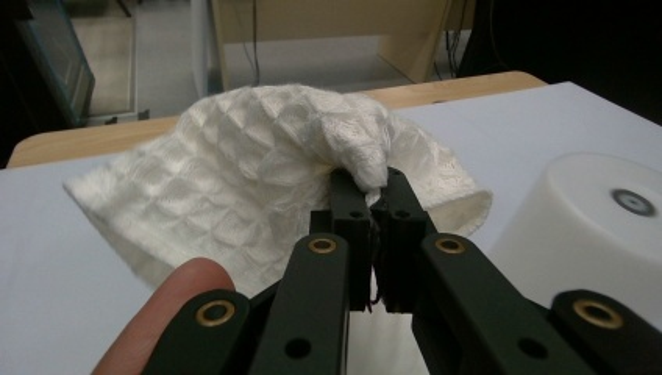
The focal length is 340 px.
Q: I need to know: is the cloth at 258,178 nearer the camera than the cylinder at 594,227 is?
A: Yes
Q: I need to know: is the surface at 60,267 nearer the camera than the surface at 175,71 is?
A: Yes
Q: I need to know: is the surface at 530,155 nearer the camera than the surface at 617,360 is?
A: No
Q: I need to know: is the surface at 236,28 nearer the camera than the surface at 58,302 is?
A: No
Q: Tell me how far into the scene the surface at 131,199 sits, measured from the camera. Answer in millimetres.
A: 128
